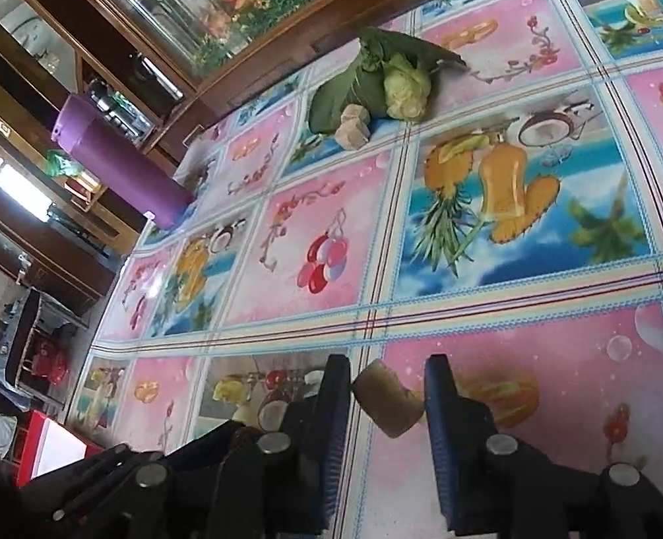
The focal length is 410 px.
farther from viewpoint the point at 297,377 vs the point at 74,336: point at 74,336
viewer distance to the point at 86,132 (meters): 0.406
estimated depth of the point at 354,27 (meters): 1.021
